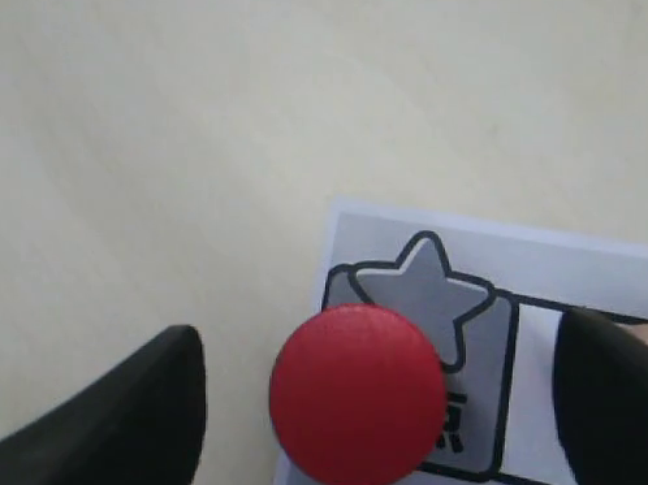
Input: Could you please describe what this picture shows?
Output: A round red piece sits on the corner of a printed sheet, partly covering a grey square with a star on it, with dark gripper fingers at the left and right edges and a pale surface underneath.
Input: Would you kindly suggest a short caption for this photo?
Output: Red disc on a star square
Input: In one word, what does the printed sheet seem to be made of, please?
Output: Paper
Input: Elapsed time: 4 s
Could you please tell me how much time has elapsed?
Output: The elapsed time is 4 seconds.
Input: Quick check: how far is the star square at pixel [439, 294] from pixel [491, 379]? A rough figure will do.
Output: Around 1 inch.
